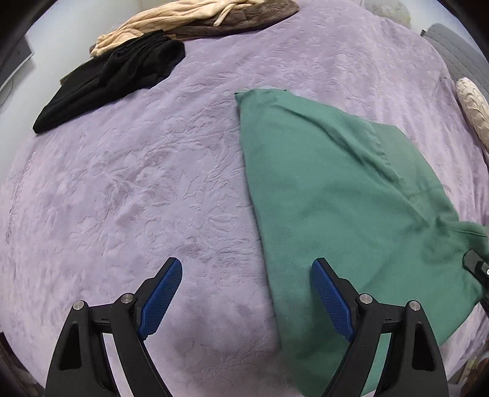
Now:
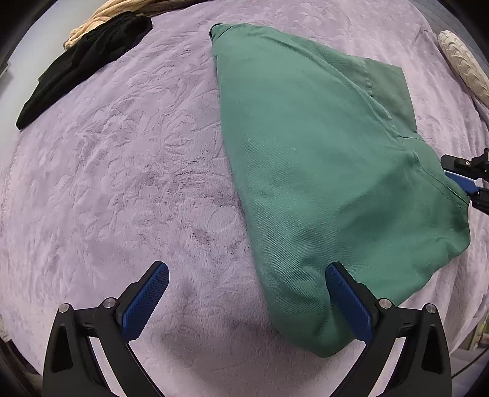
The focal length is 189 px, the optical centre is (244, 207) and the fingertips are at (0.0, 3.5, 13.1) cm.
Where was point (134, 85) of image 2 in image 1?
[171, 132]
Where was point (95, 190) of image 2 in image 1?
[130, 247]
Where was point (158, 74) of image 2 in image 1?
[196, 125]
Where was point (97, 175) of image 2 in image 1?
[131, 231]
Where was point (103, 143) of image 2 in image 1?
[138, 197]
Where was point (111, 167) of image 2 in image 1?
[149, 227]
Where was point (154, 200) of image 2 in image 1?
[198, 274]
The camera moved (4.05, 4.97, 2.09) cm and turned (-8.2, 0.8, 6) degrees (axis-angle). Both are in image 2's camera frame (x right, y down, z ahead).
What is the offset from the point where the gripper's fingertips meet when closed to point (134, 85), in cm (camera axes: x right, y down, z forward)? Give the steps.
Same point in image 1: (171, 132)
Lens distortion: too large to triangulate
Estimated depth ≈ 19.2 cm
Right of the camera ≈ -15.6 cm
Down from the camera ≈ -17.4 cm
From the fingertips = (right, down, depth) - fingertips = (-15.6, -17.4, 19.2) - (0.0, 3.5, 13.1) = (-15.6, -20.9, 6.1) cm
Between the fingers? no
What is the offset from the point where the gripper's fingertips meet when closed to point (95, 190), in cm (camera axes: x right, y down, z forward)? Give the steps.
Same point in image 1: (130, 247)
Lens distortion: too large to triangulate
Estimated depth ≈ 15.6 cm
Right of the camera ≈ -16.1 cm
Down from the camera ≈ -1.9 cm
From the fingertips = (right, down, depth) - fingertips = (-16.1, -1.9, 15.6) - (0.0, 3.5, 13.1) = (-16.1, -5.4, 2.5) cm
Between the fingers? no
